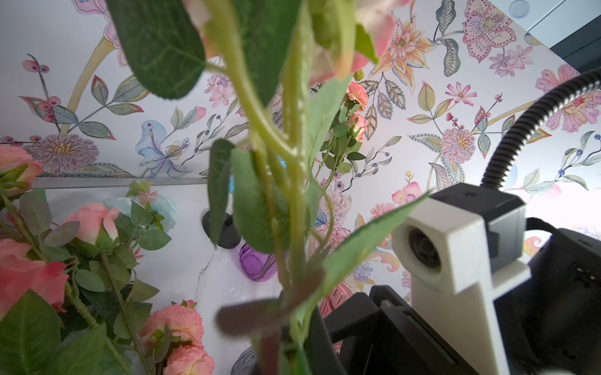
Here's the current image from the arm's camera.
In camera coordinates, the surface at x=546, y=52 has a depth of 57.2 cm.
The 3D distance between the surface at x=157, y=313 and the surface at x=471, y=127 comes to 82.5 cm.
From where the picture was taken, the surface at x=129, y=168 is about 44.4 cm away.
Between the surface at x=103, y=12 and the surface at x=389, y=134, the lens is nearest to the surface at x=103, y=12.
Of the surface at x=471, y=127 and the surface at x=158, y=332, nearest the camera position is the surface at x=158, y=332.
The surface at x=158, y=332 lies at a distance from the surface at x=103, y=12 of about 35.5 cm.
